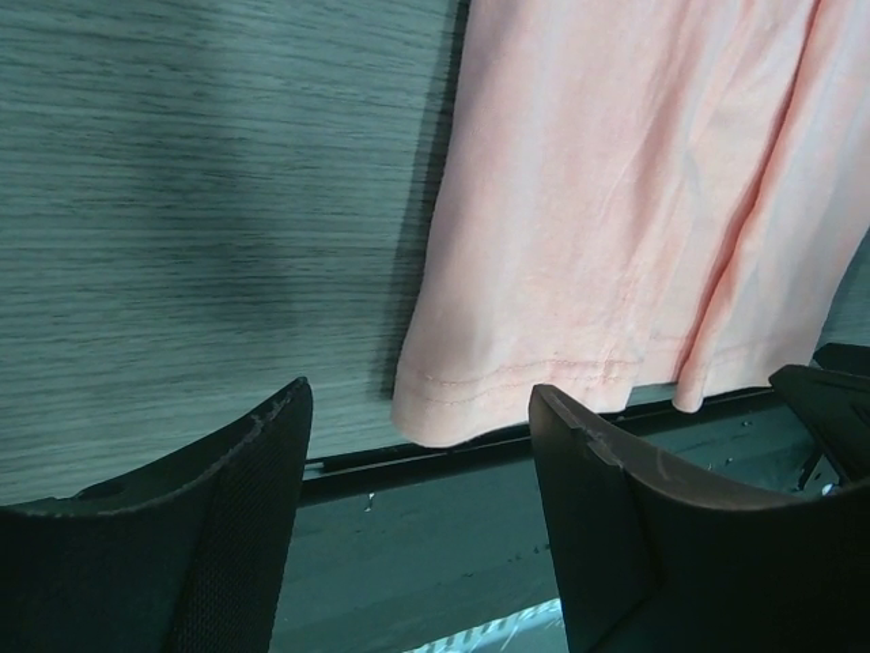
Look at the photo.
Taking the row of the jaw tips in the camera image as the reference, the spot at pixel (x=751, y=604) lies below it.
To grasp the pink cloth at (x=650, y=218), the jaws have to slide right.
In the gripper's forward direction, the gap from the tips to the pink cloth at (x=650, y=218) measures 71 mm.
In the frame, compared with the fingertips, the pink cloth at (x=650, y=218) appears higher.
